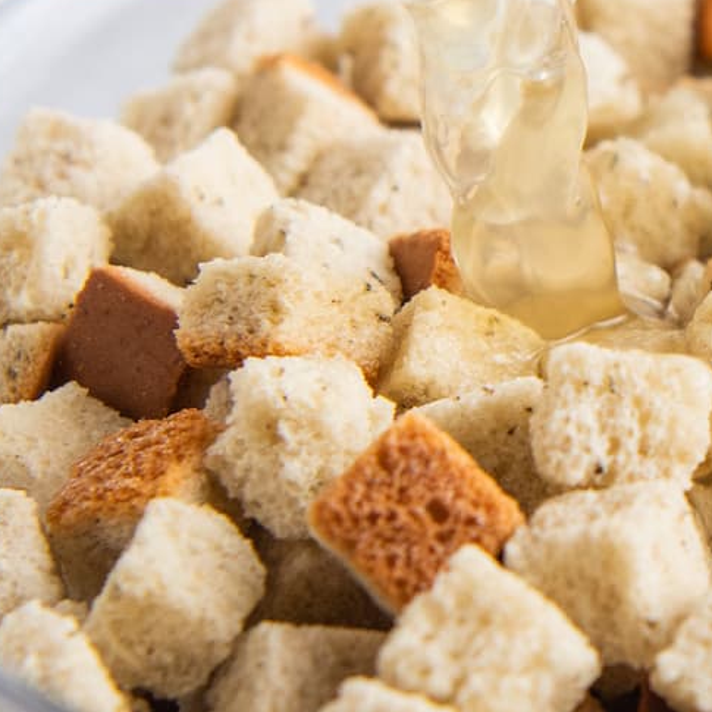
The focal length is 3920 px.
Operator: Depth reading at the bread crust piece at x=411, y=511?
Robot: 0.312 m.
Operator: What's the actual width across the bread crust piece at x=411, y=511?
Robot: 0.012 m.
